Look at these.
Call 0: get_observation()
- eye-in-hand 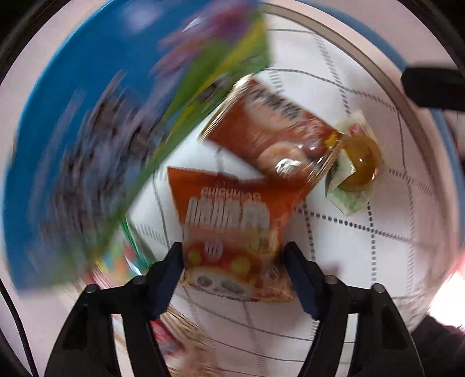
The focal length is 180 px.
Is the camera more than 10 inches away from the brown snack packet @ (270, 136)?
no
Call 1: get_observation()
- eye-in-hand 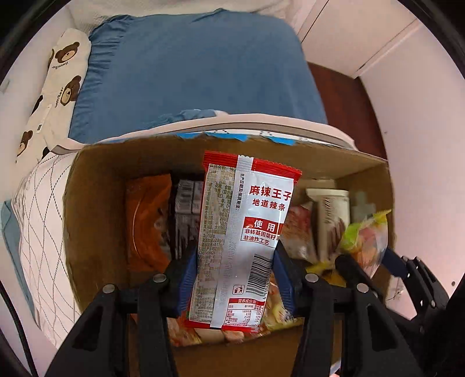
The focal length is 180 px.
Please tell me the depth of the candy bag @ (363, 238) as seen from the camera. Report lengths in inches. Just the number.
4.5
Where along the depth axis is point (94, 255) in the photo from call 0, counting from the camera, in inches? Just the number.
5.6
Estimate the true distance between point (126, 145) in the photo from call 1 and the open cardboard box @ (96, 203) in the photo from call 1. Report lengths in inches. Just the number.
2.6
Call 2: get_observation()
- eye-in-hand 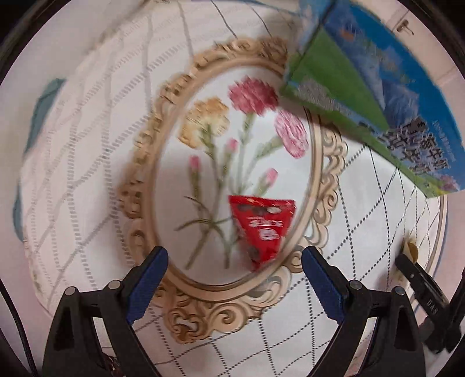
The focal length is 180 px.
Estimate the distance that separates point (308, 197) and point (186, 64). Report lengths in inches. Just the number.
7.5
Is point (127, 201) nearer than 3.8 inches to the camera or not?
no
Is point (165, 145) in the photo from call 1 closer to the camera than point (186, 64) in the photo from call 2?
yes
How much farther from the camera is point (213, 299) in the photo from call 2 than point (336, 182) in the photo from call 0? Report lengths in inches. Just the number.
1.6
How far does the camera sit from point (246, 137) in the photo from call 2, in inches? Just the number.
6.2
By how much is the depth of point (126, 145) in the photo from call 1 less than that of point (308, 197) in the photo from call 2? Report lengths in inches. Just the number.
2.0
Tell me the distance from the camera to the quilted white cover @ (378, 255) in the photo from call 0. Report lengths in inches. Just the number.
4.0
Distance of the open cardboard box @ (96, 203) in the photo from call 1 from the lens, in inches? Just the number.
4.9
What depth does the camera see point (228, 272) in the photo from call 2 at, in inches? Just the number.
5.9
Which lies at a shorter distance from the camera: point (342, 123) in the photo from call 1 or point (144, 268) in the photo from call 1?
point (144, 268) in the photo from call 1
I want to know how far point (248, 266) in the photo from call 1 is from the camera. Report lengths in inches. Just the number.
4.2
